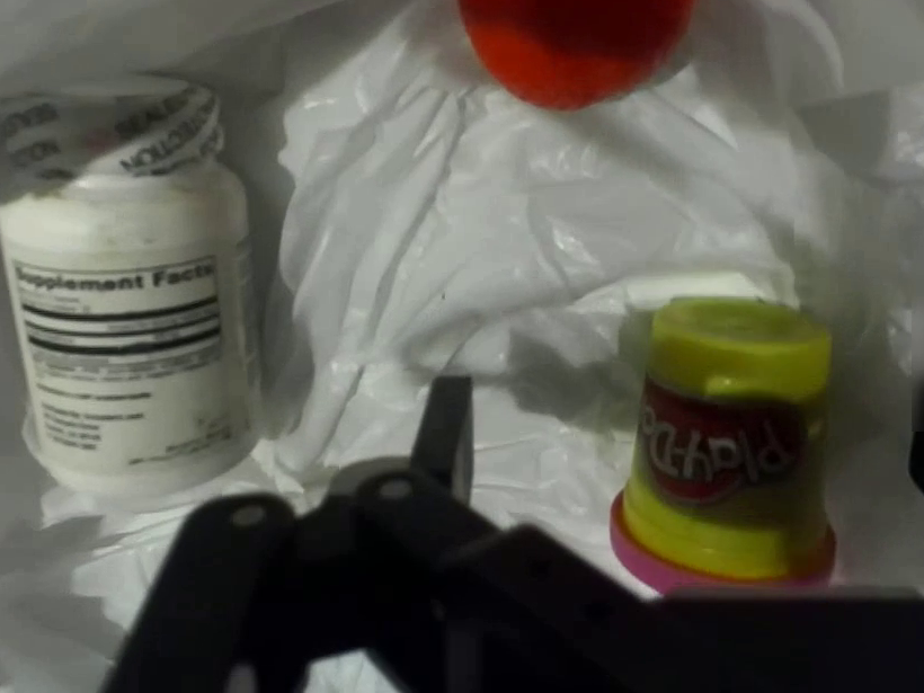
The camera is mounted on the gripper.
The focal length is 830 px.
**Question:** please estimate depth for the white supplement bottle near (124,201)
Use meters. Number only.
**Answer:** 0.153

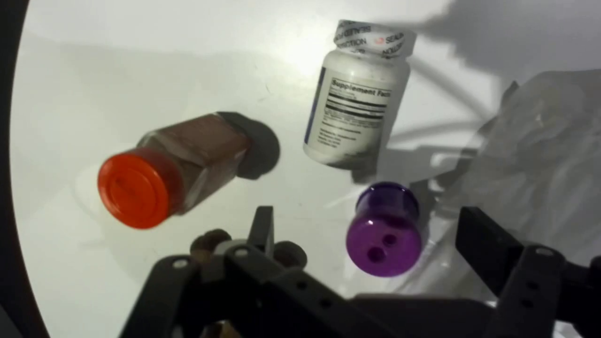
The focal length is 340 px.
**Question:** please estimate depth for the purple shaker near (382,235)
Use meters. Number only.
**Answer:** 0.202

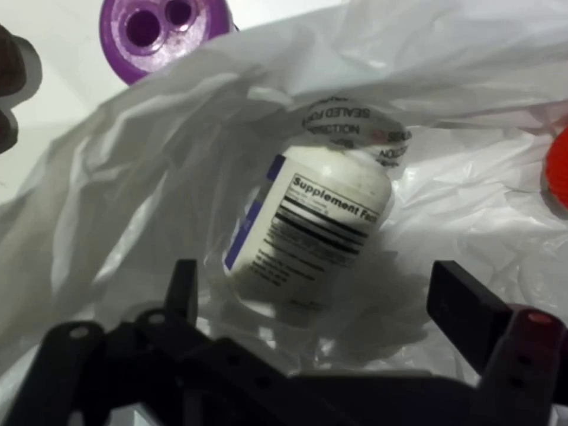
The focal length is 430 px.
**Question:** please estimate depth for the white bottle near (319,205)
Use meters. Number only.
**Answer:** 0.149

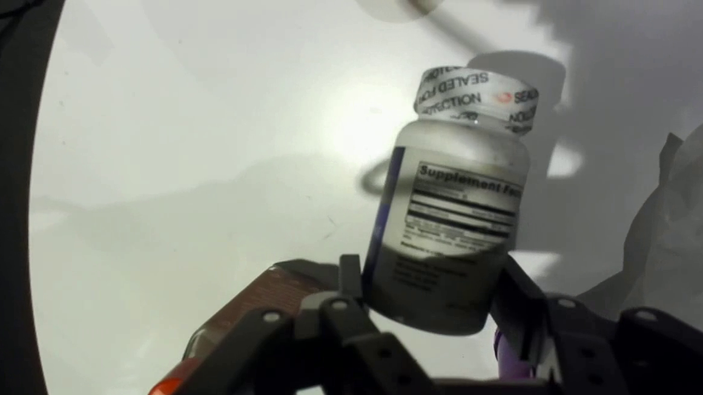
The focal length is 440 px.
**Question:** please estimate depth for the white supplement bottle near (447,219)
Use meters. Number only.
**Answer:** 0.134

